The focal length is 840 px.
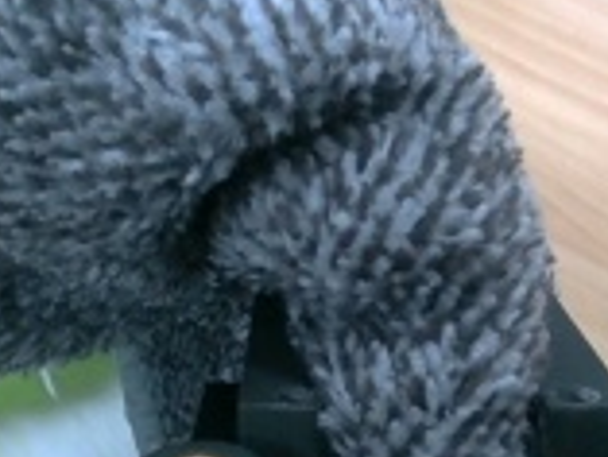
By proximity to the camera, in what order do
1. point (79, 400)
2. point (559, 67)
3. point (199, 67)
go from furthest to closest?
point (559, 67)
point (79, 400)
point (199, 67)

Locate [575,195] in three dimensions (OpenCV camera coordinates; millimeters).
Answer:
(90, -11, 277)

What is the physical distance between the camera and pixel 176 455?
7.5 centimetres

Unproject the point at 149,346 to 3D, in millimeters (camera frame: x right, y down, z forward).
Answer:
(-21, 16, 115)

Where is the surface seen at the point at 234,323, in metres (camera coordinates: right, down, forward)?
(-0.008, 0.012, 0.103)

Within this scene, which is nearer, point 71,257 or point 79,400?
point 71,257

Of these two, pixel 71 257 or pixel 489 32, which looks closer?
pixel 71 257

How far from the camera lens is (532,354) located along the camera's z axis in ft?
0.26

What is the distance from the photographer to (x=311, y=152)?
80mm

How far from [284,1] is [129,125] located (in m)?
0.02

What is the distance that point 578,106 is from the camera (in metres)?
0.30

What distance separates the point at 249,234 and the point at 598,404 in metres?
0.04

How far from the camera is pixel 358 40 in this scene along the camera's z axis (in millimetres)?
77

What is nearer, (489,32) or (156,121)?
(156,121)

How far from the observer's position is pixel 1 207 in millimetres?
84

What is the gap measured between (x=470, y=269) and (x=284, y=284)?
1.8cm

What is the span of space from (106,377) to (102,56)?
19.8 cm

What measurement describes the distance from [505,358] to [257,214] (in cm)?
2.7

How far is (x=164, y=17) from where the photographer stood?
3.01 inches

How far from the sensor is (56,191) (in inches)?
3.24

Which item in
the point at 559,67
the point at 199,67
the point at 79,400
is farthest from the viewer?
the point at 559,67

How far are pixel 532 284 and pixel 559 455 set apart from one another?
0.053ft

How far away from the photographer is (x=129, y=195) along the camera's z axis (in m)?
0.08
